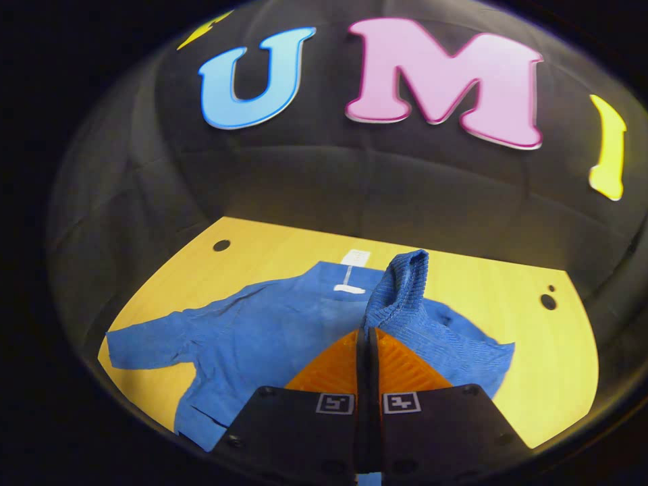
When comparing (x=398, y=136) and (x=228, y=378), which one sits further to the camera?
(x=398, y=136)

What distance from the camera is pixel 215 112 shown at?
1.396ft

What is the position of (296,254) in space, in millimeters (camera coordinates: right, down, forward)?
(-67, 32, 523)

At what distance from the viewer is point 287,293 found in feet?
1.323

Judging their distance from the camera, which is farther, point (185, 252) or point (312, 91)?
point (185, 252)

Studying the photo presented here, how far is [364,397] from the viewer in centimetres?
6.8

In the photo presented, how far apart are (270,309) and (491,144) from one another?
537 mm

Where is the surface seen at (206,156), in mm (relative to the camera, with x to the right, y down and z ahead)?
(-374, -298, 547)

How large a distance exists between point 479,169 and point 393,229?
25.8cm

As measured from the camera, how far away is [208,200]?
69.7 cm

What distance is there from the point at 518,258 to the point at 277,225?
27.63 inches

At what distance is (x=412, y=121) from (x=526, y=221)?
35.3 centimetres

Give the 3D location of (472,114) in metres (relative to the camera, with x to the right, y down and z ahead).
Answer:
(0.243, -0.264, 0.246)

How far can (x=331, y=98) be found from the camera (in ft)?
1.096

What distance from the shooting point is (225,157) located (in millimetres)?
528

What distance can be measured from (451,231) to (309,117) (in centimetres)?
42.6

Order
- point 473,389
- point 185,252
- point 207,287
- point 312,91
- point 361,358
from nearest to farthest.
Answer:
point 473,389
point 361,358
point 312,91
point 207,287
point 185,252

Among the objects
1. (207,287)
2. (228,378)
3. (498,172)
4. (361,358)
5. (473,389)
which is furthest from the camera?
(207,287)

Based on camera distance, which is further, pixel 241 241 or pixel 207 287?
pixel 241 241

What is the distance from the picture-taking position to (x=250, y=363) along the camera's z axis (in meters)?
0.273

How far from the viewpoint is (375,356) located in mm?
99

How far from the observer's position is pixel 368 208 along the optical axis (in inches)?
18.96

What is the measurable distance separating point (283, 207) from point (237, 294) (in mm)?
297
